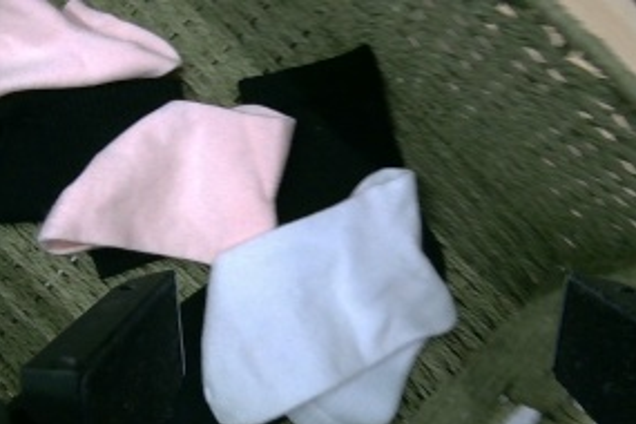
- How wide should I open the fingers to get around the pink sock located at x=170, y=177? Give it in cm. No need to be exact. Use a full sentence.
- The pink sock located at x=170, y=177 has a width of 9 centimetres.
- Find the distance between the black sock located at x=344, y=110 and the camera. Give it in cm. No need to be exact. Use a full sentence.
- The black sock located at x=344, y=110 appears at a camera distance of 25 centimetres.
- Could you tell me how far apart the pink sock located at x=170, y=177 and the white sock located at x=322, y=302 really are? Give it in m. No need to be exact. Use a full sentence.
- Measured in 3D, the distance from the pink sock located at x=170, y=177 to the white sock located at x=322, y=302 is 0.10 metres.
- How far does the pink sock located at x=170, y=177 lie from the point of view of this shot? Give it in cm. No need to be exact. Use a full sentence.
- Along the camera's viewing axis, the pink sock located at x=170, y=177 is 24 centimetres out.
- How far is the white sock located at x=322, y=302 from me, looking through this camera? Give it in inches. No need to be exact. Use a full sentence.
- From the lens, the white sock located at x=322, y=302 is about 9 inches away.
